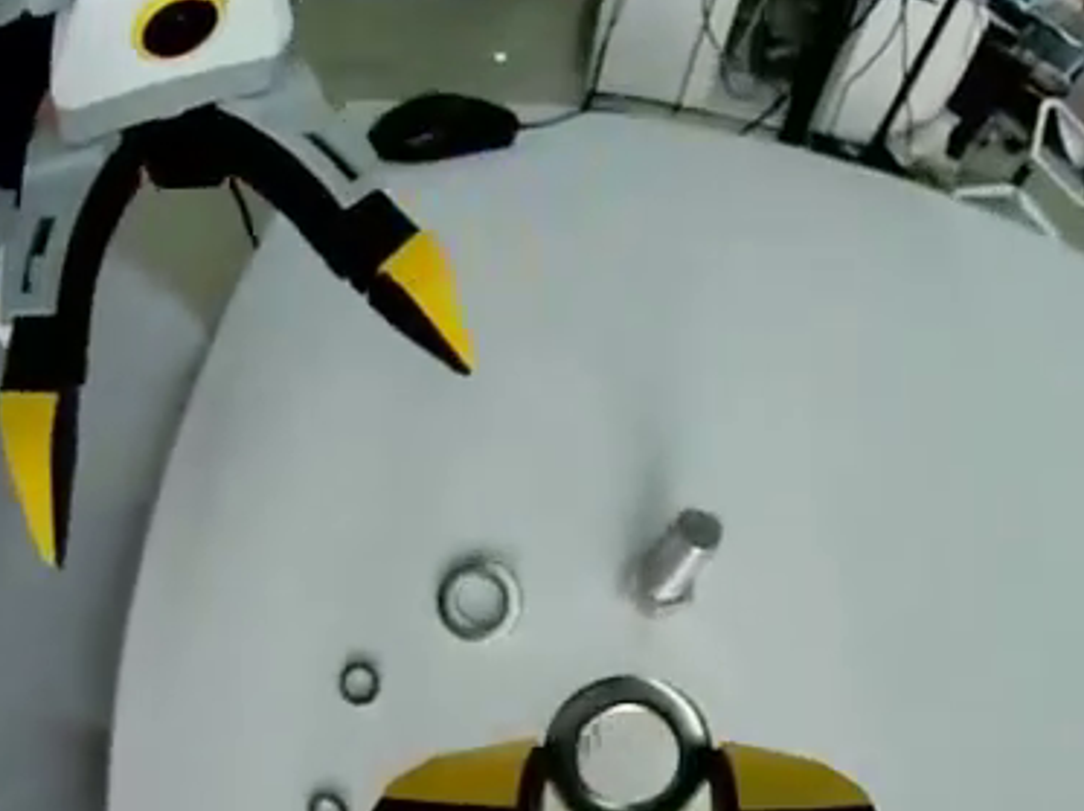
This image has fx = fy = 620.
Question: Determine whether the small washer near <478, 597> is narrower than 4 inches.
Answer: yes

Question: What's the distance from my viewpoint to the small washer near <478, 597> in inches? Reply in plain English.
Answer: Relative to the camera, the small washer near <478, 597> sits at a depth of 10.1 inches.

